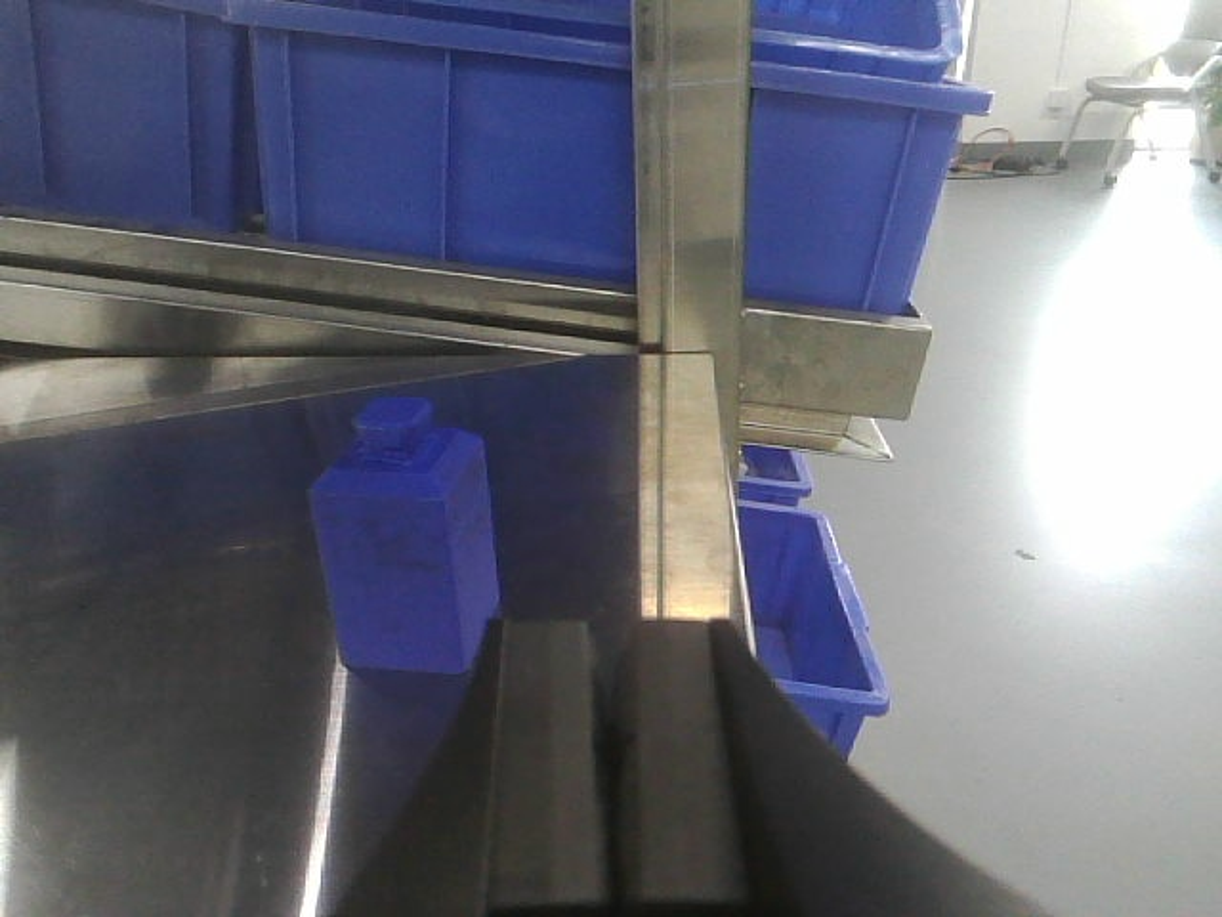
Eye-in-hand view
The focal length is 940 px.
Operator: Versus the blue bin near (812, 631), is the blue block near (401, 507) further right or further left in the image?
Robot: Left
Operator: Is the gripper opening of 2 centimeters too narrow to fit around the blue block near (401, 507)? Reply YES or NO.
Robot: YES
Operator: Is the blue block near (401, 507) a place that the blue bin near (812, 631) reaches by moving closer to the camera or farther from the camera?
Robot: Closer
